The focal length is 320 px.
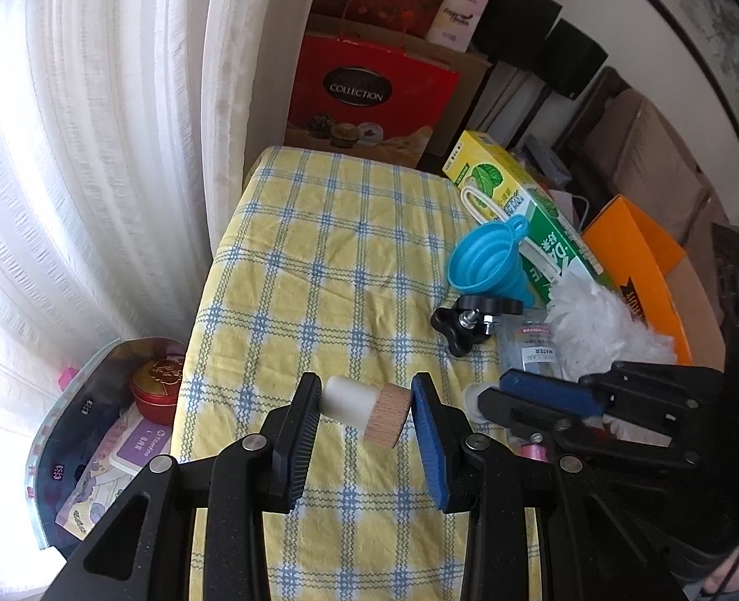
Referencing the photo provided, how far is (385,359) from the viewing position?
192 mm

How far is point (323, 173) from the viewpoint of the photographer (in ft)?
0.876

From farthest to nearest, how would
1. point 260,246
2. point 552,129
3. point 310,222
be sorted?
point 552,129 > point 310,222 > point 260,246

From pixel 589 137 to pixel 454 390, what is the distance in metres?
1.158

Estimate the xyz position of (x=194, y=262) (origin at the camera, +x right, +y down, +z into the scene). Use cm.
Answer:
(-24.2, -5.2, 39.1)

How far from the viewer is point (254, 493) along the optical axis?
6.2 centimetres

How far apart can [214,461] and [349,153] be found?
60.4 cm

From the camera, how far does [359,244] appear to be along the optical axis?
0.234 metres

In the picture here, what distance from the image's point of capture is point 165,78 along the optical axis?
0.156m

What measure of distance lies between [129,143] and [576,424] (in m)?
0.347

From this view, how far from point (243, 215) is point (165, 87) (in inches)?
5.00

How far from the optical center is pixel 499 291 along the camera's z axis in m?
0.208

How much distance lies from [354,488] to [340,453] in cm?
2.1

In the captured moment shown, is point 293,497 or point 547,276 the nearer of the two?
point 293,497

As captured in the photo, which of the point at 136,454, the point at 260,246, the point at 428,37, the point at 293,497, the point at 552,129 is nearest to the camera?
the point at 293,497

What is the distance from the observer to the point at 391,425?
0.347 feet

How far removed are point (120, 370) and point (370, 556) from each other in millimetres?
392

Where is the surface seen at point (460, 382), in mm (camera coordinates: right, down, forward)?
(59, 53, 195)

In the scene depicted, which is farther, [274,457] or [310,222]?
[310,222]

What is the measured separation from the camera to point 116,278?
0.300 meters

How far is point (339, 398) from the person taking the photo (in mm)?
111

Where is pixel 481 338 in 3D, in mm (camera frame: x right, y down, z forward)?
(79, 26, 213)
